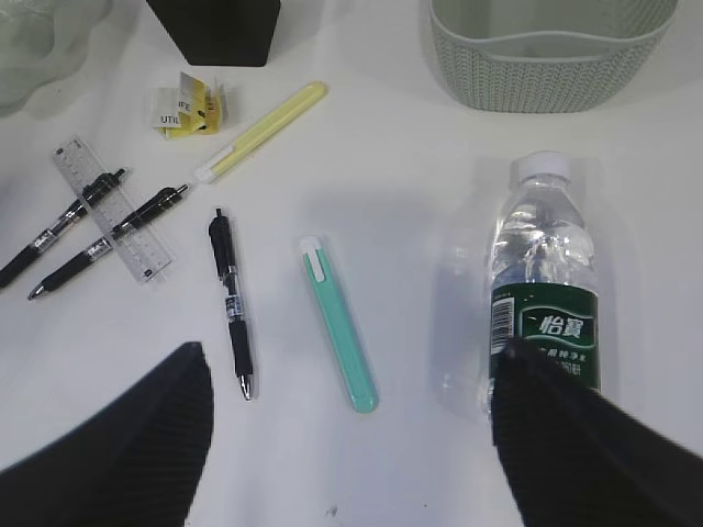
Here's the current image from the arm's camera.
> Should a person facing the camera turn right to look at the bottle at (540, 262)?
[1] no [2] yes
[1]
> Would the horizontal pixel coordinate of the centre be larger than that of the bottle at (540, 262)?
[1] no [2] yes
[1]
